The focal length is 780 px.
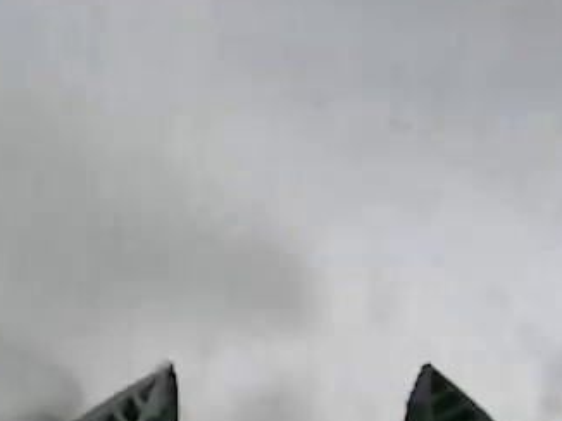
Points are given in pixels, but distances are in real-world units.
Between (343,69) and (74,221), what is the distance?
5.0 centimetres

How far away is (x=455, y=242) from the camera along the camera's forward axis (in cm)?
13.6

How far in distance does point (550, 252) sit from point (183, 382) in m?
0.067

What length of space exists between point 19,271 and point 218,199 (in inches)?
1.41

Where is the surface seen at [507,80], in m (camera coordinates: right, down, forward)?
(0.036, -0.020, 0.129)

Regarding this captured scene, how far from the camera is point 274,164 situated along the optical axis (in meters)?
0.130

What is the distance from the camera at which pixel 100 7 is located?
0.121 meters

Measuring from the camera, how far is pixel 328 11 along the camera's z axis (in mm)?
124

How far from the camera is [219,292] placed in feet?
0.438

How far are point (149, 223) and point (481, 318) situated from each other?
60 millimetres

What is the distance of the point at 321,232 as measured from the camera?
5.26 inches

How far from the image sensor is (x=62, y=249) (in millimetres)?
129

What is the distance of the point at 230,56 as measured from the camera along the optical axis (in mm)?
125

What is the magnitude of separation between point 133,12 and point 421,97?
48 mm

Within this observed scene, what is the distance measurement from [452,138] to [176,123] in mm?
45

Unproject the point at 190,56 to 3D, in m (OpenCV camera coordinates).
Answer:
(-0.014, -0.024, 0.125)

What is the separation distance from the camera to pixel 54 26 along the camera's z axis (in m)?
0.121

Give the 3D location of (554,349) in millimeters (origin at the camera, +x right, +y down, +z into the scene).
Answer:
(47, 24, 141)
